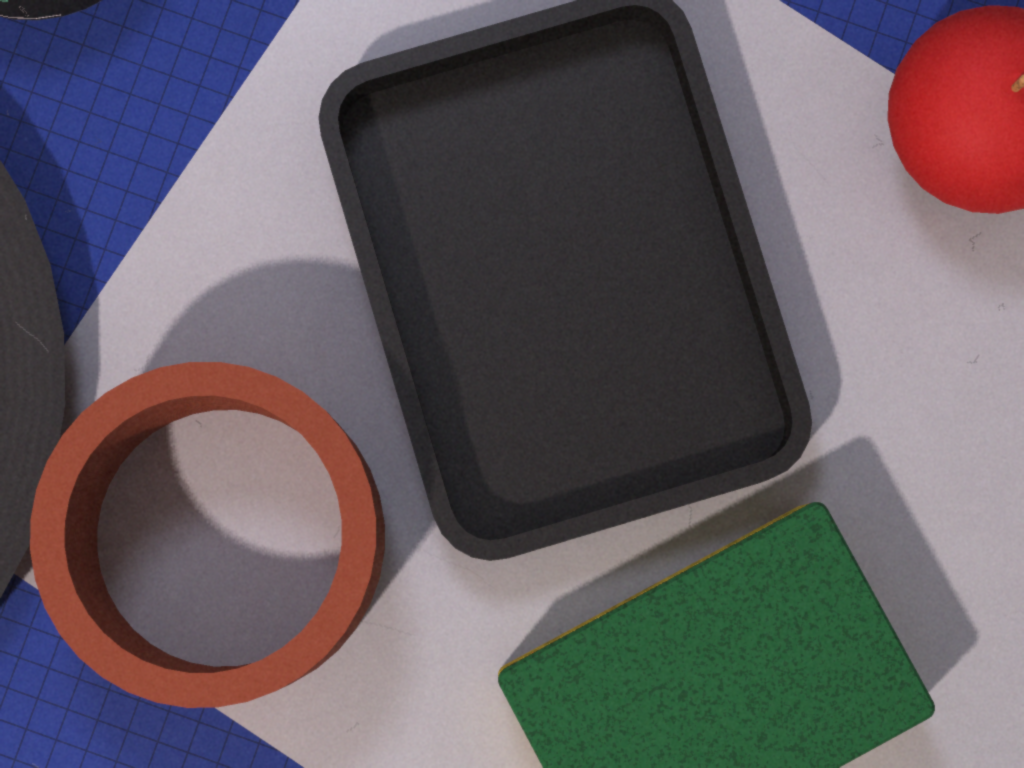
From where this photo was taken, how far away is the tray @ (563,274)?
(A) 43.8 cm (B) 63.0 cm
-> (B) 63.0 cm
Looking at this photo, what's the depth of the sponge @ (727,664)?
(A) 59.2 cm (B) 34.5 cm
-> (A) 59.2 cm
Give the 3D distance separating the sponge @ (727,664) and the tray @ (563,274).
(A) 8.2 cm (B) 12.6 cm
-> (B) 12.6 cm
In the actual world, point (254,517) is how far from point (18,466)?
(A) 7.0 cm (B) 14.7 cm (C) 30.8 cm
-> (A) 7.0 cm
